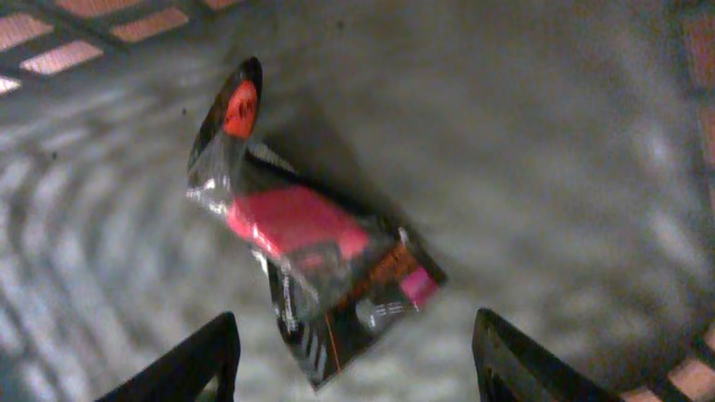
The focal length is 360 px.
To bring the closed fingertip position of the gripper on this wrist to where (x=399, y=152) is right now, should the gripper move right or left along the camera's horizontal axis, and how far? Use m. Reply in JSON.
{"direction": "right", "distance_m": 0.020}

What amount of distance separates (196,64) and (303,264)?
0.10m

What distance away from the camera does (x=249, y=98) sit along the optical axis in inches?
5.01

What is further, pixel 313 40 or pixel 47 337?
pixel 47 337

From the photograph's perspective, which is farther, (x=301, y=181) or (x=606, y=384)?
(x=606, y=384)

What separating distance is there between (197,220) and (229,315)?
3.84 inches

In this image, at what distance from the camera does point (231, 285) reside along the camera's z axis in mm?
181

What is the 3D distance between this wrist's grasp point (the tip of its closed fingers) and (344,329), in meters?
0.08

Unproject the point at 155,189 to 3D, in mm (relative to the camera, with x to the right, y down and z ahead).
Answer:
(-96, -6, 171)

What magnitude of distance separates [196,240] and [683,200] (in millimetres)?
230

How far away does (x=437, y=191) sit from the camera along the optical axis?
0.563ft

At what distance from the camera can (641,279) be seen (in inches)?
7.15

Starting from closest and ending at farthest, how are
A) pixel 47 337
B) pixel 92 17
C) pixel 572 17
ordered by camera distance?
pixel 92 17 < pixel 572 17 < pixel 47 337

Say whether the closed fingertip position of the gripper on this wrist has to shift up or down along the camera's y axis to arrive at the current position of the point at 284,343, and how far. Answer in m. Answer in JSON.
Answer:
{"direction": "down", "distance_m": 0.040}

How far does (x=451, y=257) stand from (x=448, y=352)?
0.174 feet

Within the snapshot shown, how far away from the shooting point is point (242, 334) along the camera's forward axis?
18.6 cm

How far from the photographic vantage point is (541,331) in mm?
188

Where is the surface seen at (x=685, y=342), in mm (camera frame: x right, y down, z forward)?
(163, 70, 179)

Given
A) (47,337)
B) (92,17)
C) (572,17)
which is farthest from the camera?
(47,337)

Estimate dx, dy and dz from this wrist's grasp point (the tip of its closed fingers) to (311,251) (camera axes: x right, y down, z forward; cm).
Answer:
(-1.8, -1.4, 5.1)

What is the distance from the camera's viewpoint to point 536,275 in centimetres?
18.1

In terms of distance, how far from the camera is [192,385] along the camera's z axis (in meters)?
0.07

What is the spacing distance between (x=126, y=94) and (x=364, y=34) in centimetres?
10.8

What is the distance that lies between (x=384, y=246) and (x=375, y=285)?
1.9cm

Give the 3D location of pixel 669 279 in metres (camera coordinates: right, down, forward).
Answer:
(0.155, 0.039, 0.179)

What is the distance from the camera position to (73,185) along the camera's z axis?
0.17 m
